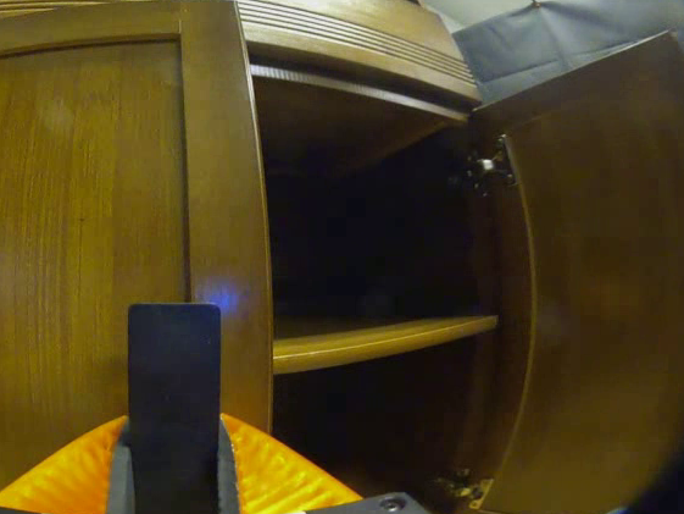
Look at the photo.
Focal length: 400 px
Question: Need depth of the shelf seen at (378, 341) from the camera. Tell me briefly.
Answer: Looks like 11.3 in.

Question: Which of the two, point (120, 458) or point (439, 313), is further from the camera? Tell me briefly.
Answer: Probably point (439, 313).

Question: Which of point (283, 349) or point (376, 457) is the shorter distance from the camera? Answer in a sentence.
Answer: It's point (283, 349).

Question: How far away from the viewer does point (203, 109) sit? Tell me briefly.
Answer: Estimated at 7.2 in.

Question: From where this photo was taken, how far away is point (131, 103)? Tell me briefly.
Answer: Estimated at 6.8 in.

